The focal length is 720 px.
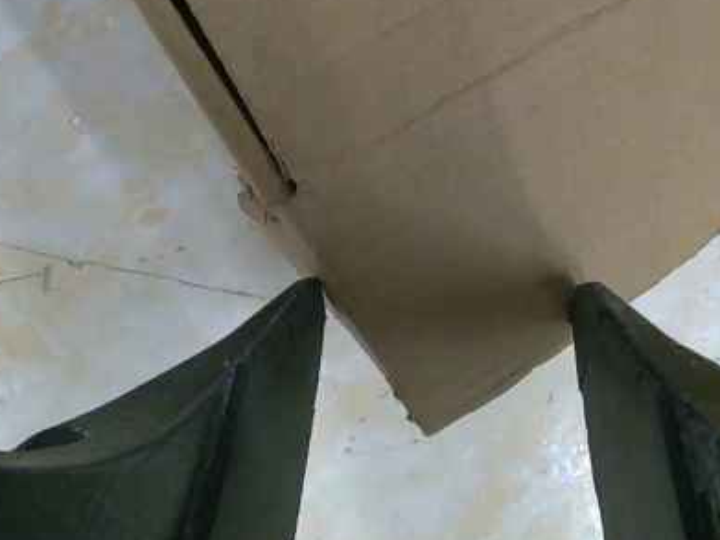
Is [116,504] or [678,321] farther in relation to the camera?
[678,321]

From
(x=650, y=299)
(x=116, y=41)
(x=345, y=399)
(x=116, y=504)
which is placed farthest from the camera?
(x=650, y=299)

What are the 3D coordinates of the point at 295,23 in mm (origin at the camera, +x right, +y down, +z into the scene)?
(-11, -42, 122)

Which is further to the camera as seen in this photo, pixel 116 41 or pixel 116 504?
pixel 116 41

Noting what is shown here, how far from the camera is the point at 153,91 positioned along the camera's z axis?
7.21 inches

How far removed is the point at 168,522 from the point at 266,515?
37mm

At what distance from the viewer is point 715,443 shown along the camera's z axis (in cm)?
7.0

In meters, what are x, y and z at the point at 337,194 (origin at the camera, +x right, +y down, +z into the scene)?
(-0.004, -0.014, 0.132)

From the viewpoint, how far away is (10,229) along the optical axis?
18.4 centimetres

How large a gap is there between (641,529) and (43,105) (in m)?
0.158

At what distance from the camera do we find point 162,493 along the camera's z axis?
0.240ft

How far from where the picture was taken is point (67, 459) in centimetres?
6.8

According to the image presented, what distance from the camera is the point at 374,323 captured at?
0.466 ft

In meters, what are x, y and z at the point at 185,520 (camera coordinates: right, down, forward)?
(-0.018, 0.026, 0.079)

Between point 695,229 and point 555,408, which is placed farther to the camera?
point 555,408

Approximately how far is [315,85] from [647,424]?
0.252 ft

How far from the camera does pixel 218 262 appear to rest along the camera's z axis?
19.9cm

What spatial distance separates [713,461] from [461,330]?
0.077 metres

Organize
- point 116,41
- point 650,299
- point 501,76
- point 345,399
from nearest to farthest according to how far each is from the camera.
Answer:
point 501,76
point 116,41
point 345,399
point 650,299

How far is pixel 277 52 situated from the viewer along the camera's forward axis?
0.403 feet

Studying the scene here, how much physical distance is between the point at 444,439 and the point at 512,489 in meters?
0.034

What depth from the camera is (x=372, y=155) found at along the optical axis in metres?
0.131

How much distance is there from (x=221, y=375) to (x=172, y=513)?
27 millimetres
